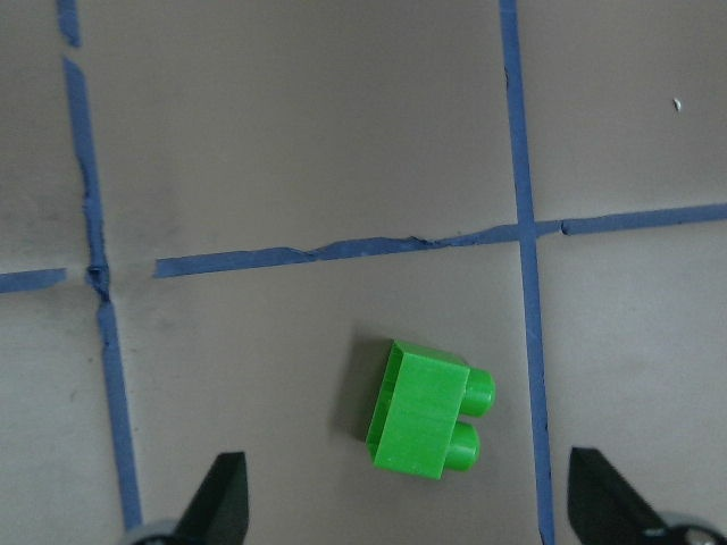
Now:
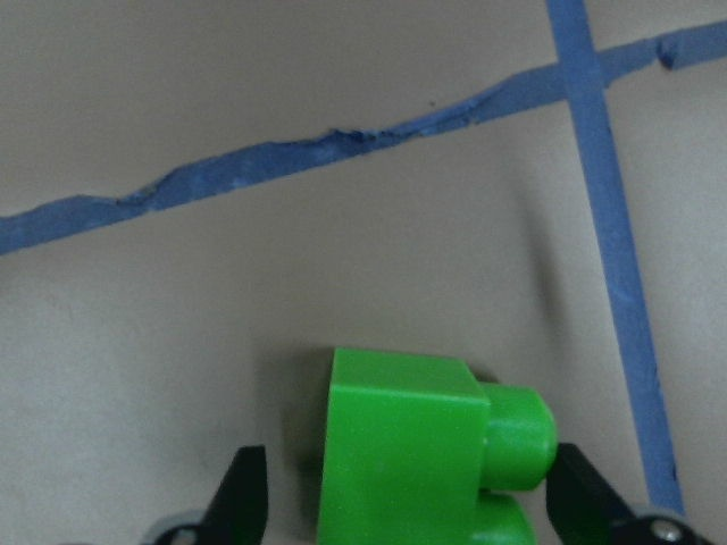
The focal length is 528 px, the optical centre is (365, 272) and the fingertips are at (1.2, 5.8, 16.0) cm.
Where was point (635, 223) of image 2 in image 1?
[542, 301]
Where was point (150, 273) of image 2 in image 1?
[312, 289]
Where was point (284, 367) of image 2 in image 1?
[368, 346]
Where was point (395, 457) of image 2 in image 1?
[425, 389]
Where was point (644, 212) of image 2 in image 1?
[547, 297]
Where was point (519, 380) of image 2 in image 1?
[480, 366]
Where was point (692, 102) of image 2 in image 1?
[574, 250]
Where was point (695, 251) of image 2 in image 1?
[567, 319]
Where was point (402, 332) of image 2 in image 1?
[427, 337]
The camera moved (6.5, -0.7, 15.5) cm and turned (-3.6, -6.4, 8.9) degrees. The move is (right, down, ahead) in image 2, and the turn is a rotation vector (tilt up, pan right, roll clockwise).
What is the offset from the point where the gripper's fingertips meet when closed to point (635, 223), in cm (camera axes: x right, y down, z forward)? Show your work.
Match in image 1: (542, 301)
Lens distortion: small
With the camera's turn undone = (542, 301) rotated by (3.6, 6.4, -8.9) degrees = (610, 235)
Parallax in x = 610 - 635 = -25 px
Pixels from centre = 610 - 365 = 245 px
Depth = (focal length * move right - pixels from centre * move ahead) / parallax = (528 * 6.5 - 245 * 15.5) / (-25) = (3432 - 3797.5) / (-25) = -365.5 / (-25) = 14.6 cm
Right of the camera = (x - centre x) * depth / focal length = (635 - 365) * 14.6 / 528 = 7.5 cm
Down from the camera = (y - centre y) * depth / focal length = (223 - 272) * 14.6 / 528 = -1.4 cm
From the fingertips = (right, down, depth) - fingertips = (7.5, -1.4, 14.6) - (1.2, 5.8, 16.0) = (6.3, -7.2, -1.4) cm
Between the fingers? no
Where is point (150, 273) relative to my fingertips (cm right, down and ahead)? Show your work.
Match in image 1: (312, 289)
Lens distortion: small
With the camera's turn undone = (312, 289) rotated by (3.6, 6.4, -8.9) degrees = (372, 259)
Parallax in x = 372 - 150 = 222 px
Pixels from centre = 372 - 365 = 7 px
Depth = (focal length * move right - pixels from centre * move ahead) / parallax = (528 * 6.5 - 7 * 15.5) / 222 = (3432 - 108.5) / 222 = 3323.5 / 222 = 15.0 cm
Right of the camera = (x - centre x) * depth / focal length = (150 - 365) * 15.0 / 528 = -6.1 cm
Down from the camera = (y - centre y) * depth / focal length = (273 - 272) * 15.0 / 528 = 0.0 cm
From the fingertips = (right, down, depth) - fingertips = (-6.1, 0.0, 15.0) - (1.2, 5.8, 16.0) = (-7.3, -5.8, -1.0) cm
Between the fingers? no
